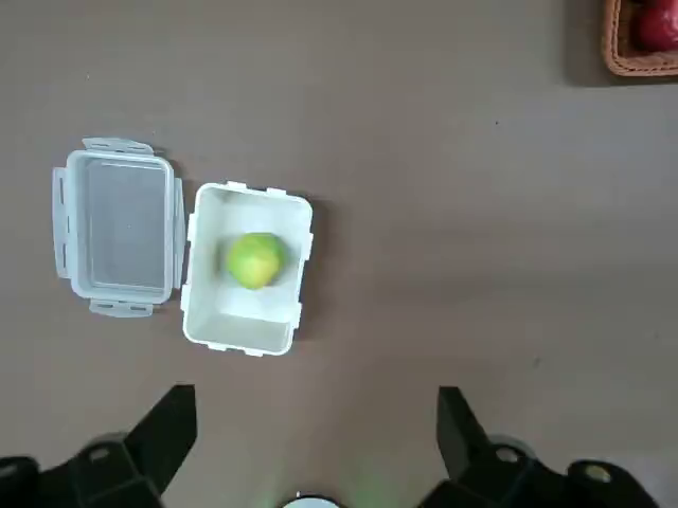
The real-world width of the apple is close to 3.4 inches.
The estimated distance from the white box seen at (246, 345) to the apple seen at (255, 261) is 4.6 inches.
